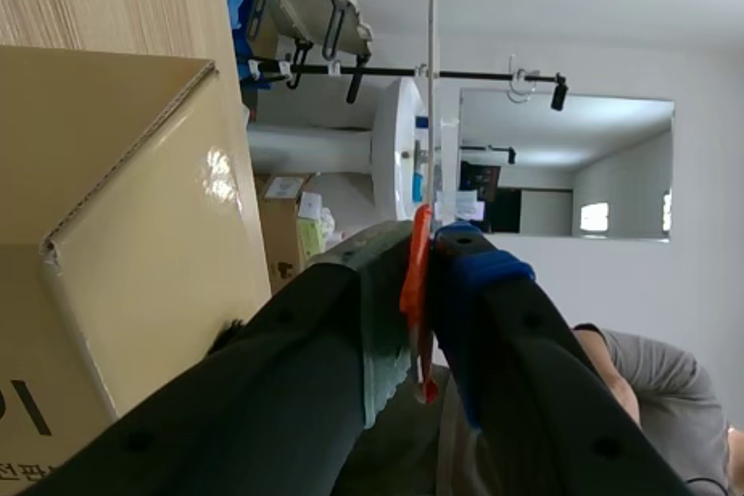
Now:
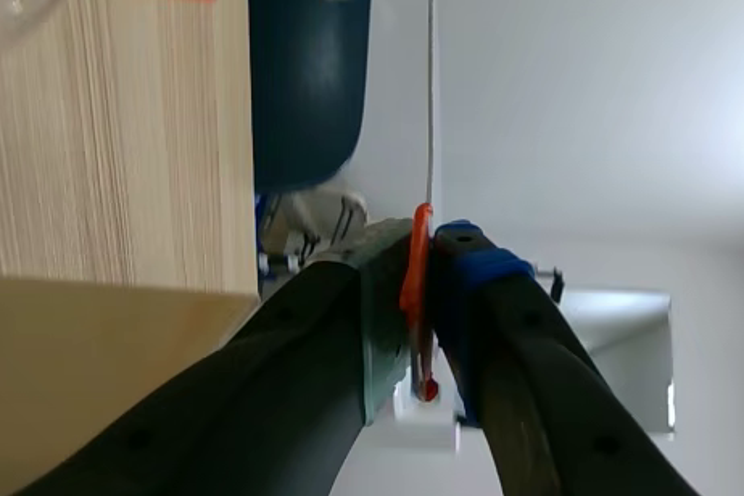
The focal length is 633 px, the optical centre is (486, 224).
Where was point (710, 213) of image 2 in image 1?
[724, 14]
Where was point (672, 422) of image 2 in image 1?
[667, 228]
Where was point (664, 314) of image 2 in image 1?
[667, 123]
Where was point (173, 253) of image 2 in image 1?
[130, 33]
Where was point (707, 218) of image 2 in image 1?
[720, 20]
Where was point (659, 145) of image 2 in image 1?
out of view
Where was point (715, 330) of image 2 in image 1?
[717, 139]
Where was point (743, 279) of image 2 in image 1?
out of view
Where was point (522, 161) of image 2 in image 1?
out of view
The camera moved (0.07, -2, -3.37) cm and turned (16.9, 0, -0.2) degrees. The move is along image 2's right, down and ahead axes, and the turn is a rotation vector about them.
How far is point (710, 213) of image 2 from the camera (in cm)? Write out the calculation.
In image 1: (724, 14)
Lens distortion: small
Corrected for the turn = (724, 14) rotated by (-16.9, 0, 0.2) degrees = (712, 209)
Shift in y = 209 - 213 = -4 px, too small to triangulate
Depth ~ 227.5 cm
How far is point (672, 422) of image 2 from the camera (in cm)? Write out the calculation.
In image 1: (667, 228)
Lens distortion: small
Corrected for the turn = (667, 228) rotated by (-16.9, 0, 0.2) degrees = (675, 421)
Shift in x = 675 - 672 = 3 px, too small to triangulate
Depth ~ 240.9 cm
